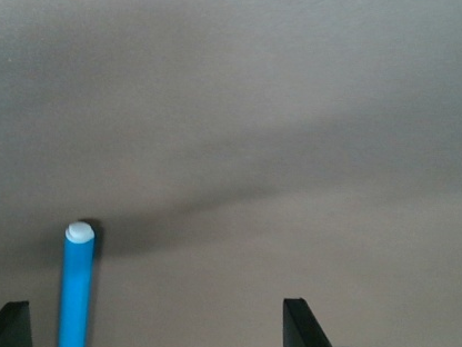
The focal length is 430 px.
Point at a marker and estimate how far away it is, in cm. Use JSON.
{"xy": [74, 311], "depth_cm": 24.2}
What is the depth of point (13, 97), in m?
0.214
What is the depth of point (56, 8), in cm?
20.0
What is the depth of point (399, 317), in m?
0.264
